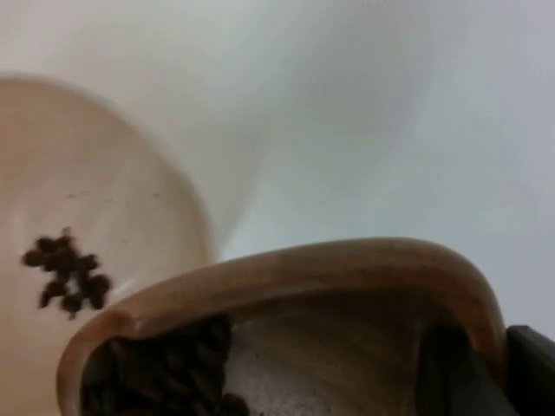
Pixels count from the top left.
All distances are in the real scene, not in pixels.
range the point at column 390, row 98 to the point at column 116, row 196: 16 cm
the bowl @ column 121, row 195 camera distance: 29 cm
